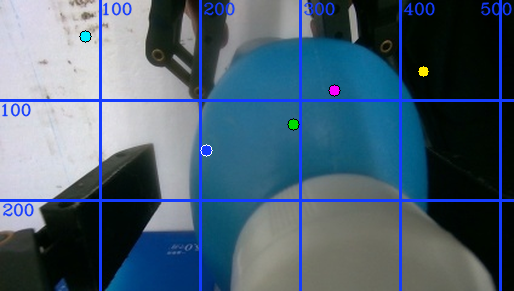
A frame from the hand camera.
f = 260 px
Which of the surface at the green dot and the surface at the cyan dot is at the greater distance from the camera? surface at the cyan dot
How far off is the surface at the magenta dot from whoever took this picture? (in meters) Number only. 0.073
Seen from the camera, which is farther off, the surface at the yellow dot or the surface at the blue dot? surface at the yellow dot
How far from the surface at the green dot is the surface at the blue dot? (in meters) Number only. 0.029
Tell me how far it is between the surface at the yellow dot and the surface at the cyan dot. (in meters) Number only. 0.361
